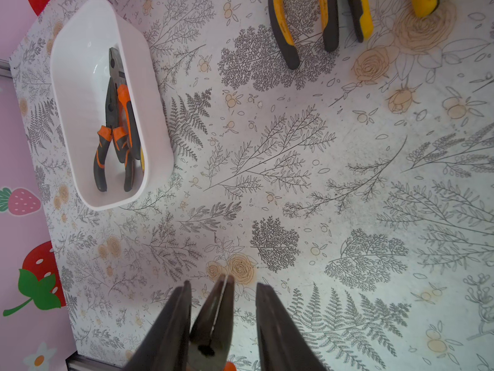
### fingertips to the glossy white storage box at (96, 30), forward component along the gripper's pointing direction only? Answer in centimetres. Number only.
30.9

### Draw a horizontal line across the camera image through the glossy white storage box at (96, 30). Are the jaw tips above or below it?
below

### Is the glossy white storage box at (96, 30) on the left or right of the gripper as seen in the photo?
left

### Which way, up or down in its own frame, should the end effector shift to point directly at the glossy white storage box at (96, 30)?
up

